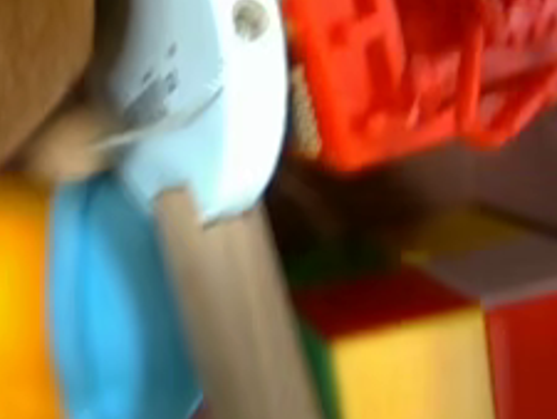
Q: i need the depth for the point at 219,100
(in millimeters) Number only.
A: 99
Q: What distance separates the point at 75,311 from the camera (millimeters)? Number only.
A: 112
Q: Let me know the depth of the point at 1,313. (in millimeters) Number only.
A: 113
